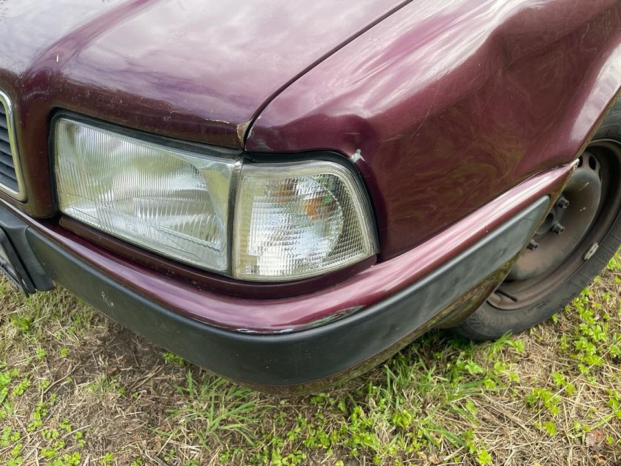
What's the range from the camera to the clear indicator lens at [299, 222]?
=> The camera is separated from the clear indicator lens at [299, 222] by 1.281 m.
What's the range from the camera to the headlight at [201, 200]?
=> The camera is separated from the headlight at [201, 200] by 1.307 m.
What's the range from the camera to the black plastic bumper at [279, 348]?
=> The camera is separated from the black plastic bumper at [279, 348] by 1.305 m.
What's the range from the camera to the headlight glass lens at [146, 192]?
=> The camera is separated from the headlight glass lens at [146, 192] by 1.360 m.
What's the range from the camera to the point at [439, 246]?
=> The camera is separated from the point at [439, 246] by 1.398 m.
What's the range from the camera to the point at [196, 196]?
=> The camera is separated from the point at [196, 196] by 1.310 m.
